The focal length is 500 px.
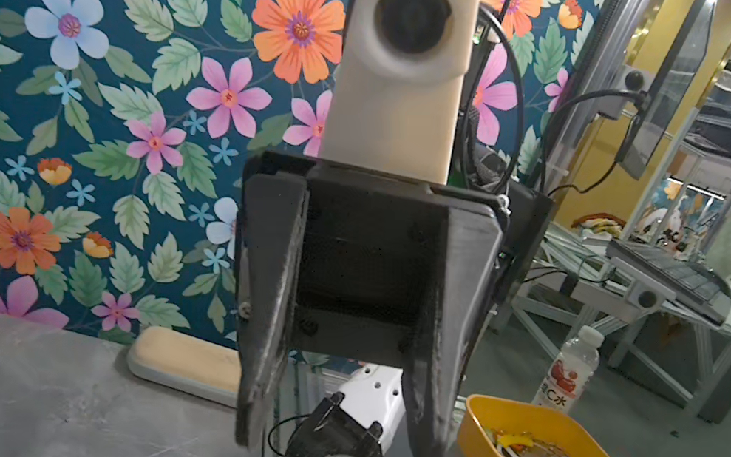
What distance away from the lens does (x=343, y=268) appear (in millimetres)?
193

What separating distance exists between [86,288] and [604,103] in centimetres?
75.9

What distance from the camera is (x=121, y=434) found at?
52.9 cm

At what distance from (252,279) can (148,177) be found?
583 millimetres

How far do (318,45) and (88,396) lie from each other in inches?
18.72

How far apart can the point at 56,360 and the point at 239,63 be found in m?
0.402

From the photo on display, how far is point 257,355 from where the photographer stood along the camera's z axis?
13.7 centimetres

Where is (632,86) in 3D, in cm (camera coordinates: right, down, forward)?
(36.0, -17.8, 67.0)

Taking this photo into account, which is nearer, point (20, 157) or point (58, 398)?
point (58, 398)

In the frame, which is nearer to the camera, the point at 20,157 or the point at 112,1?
the point at 112,1

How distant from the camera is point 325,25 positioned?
2.093 feet

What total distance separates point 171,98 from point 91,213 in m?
0.182

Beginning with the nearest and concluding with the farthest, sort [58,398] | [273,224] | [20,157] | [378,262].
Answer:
1. [273,224]
2. [378,262]
3. [58,398]
4. [20,157]

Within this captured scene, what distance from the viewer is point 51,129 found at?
0.635 meters

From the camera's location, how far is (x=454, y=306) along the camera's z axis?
0.474ft

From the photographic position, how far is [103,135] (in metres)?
0.646

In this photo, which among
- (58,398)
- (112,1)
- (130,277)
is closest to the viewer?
(58,398)

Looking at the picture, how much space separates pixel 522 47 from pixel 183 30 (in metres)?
0.437

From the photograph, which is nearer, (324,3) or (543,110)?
(324,3)

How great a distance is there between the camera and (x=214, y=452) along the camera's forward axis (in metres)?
0.554

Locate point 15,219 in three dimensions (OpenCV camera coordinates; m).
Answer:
(-0.455, -0.009, 0.660)

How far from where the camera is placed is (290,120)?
67.2cm

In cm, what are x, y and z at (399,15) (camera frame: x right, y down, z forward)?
(1.0, -5.8, 14.8)
